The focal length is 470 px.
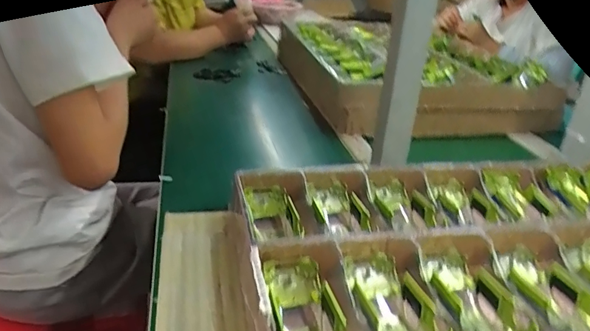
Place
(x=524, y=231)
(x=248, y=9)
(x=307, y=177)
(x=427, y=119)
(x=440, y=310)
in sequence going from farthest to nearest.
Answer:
(x=248, y=9), (x=427, y=119), (x=307, y=177), (x=524, y=231), (x=440, y=310)

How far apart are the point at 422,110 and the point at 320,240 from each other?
1.463ft

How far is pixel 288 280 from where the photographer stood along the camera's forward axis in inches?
17.39

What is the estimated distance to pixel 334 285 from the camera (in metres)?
0.44

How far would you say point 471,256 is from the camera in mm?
494

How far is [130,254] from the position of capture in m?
0.76

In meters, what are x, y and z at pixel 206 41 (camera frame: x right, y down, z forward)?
(-0.267, -0.372, 1.414)

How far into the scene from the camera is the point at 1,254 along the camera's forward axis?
654mm

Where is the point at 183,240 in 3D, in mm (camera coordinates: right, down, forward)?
(-124, 84, 521)

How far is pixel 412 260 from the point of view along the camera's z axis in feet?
1.52

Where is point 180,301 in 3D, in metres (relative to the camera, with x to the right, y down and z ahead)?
(-0.108, 0.129, 0.447)

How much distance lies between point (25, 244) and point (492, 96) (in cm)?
79.8

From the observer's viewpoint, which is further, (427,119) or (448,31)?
(448,31)

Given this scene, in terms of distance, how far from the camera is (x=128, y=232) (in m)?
0.74

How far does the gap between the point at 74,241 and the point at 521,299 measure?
0.58m

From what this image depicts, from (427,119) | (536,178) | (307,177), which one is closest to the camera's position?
(307,177)

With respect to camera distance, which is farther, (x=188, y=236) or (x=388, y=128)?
(x=388, y=128)

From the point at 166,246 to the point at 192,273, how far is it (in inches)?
2.16

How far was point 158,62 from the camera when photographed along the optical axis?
1.13 metres

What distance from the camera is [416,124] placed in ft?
2.75

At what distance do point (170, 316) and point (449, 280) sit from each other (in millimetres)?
275

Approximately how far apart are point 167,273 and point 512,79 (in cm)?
74.3
